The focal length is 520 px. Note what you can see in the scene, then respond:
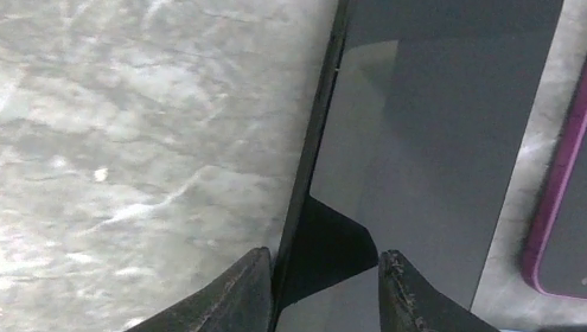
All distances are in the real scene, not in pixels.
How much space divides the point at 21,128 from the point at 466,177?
0.418 feet

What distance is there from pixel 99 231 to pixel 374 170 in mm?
79

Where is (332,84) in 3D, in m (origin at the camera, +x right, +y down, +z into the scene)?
(0.012, -0.023, 0.148)

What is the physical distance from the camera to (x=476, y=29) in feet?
0.508

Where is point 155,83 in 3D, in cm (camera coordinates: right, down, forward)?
(-3.4, -2.1, 13.5)

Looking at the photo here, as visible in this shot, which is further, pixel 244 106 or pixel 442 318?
pixel 244 106

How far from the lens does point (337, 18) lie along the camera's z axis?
144 millimetres

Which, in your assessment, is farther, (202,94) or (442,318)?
(202,94)

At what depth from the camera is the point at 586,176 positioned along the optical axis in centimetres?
17.2

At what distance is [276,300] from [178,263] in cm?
3.2

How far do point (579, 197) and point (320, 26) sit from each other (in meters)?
0.110

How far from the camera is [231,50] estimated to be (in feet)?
0.455

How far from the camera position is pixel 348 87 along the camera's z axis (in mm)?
149

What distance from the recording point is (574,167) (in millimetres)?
170

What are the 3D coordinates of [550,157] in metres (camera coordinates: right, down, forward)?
(0.093, -0.003, 0.177)

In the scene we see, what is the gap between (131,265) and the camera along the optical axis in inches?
5.63

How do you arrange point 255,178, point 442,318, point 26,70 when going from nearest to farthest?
1. point 442,318
2. point 26,70
3. point 255,178

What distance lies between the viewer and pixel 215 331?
0.284 ft

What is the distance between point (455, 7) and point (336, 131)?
0.052 m

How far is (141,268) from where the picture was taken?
144 mm

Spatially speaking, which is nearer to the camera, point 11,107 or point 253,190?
point 11,107

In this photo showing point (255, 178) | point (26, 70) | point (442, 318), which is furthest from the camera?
point (255, 178)
